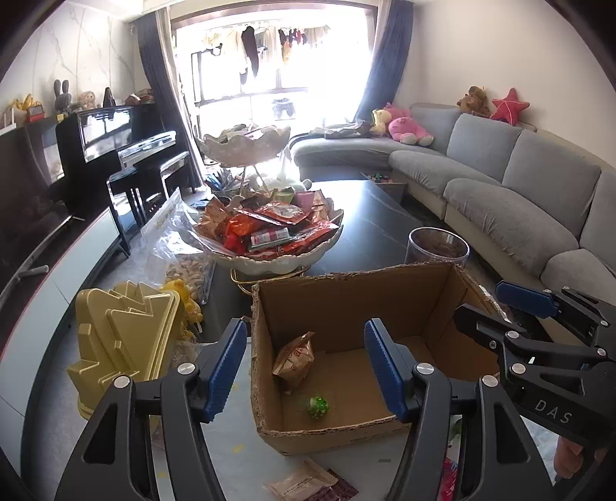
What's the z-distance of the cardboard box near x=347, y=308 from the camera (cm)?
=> 26.0 cm
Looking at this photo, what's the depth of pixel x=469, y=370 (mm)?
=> 211 mm
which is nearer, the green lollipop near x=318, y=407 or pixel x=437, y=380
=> pixel x=437, y=380
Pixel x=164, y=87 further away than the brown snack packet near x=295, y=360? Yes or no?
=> yes
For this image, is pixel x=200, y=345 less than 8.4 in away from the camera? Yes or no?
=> no
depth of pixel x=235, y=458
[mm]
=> 200 mm
